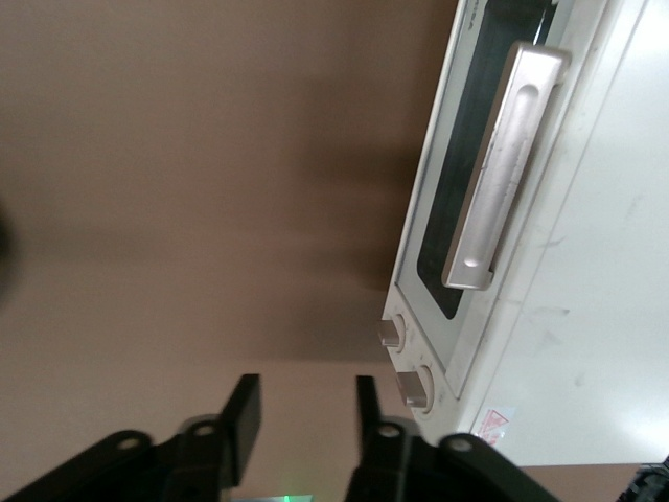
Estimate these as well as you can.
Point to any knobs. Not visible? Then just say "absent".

(414, 389)

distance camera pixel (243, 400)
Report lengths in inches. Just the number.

5.0

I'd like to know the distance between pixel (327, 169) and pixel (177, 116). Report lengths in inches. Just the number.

5.5

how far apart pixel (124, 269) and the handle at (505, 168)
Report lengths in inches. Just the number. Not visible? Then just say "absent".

14.0

